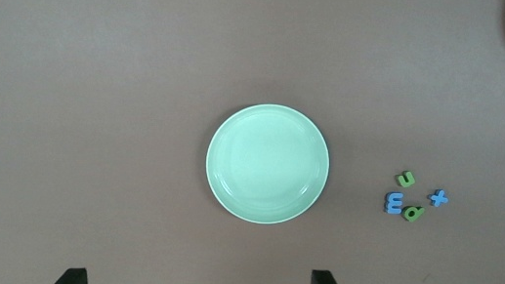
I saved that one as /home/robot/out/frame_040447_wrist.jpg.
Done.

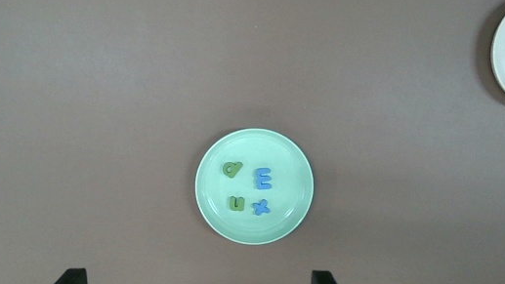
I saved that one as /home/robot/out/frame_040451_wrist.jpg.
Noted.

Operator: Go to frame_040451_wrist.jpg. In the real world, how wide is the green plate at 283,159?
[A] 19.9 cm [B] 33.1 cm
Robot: [A]
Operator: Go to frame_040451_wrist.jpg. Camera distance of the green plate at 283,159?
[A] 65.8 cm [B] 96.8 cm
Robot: [A]
